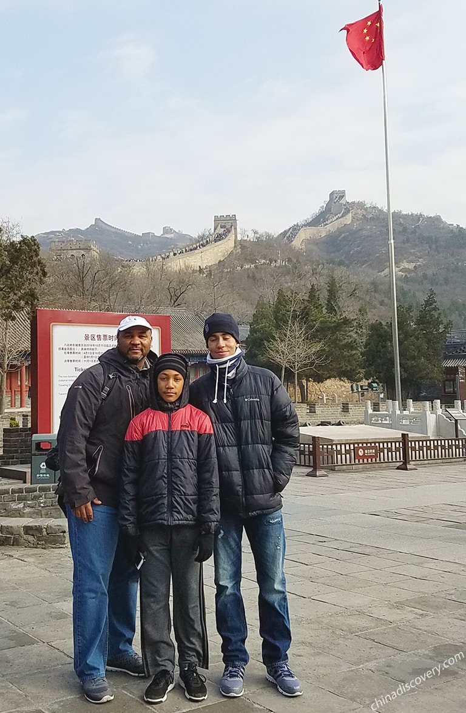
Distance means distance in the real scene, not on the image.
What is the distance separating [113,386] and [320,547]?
4.18 metres

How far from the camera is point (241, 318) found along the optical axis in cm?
5509

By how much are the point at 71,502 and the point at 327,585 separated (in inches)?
111

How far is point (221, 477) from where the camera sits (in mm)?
3424

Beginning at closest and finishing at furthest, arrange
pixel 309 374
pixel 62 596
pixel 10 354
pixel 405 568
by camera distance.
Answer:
pixel 62 596 < pixel 405 568 < pixel 10 354 < pixel 309 374

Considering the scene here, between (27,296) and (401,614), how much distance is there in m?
17.5

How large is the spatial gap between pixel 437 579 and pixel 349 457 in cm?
962

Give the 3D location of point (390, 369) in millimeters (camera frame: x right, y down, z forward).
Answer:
(8331, 674, 37906)

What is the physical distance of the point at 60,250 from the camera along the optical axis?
7306 cm

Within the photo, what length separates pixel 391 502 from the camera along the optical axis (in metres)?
10.3

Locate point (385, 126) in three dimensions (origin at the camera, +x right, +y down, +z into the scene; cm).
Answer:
(575, -866, 2698)

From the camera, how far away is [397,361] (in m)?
25.1

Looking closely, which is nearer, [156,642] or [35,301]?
[156,642]

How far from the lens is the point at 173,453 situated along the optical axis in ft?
10.7

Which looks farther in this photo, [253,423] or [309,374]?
[309,374]

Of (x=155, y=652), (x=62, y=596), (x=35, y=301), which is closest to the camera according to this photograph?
(x=155, y=652)

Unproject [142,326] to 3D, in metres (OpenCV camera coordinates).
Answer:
(-0.46, -0.15, 3.62)

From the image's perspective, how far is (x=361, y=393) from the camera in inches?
1617

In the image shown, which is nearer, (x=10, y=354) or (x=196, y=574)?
(x=196, y=574)

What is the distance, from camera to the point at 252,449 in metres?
3.46

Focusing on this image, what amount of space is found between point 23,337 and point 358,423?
611 inches

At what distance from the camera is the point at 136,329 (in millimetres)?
3611

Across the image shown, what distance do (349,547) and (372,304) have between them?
220 feet
